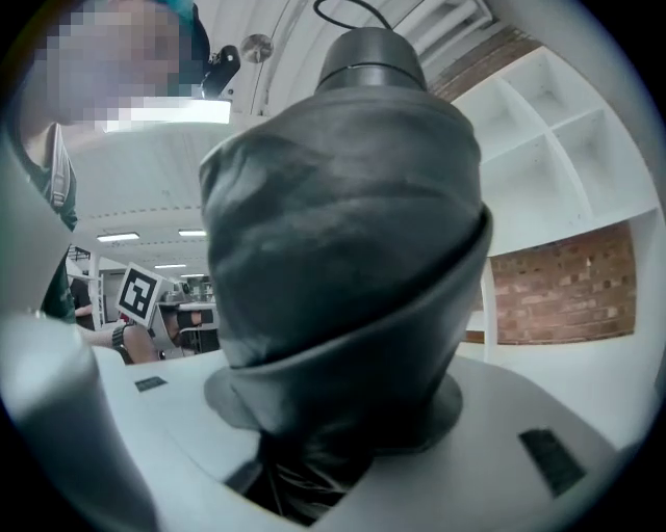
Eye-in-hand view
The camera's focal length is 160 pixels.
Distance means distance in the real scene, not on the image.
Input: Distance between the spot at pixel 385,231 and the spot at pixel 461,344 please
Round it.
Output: Approx. 97 centimeters
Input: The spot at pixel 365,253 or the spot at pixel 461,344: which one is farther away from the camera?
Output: The spot at pixel 461,344
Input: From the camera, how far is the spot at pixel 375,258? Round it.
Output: Approx. 8 centimeters
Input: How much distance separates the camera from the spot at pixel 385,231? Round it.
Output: Approx. 8 centimeters
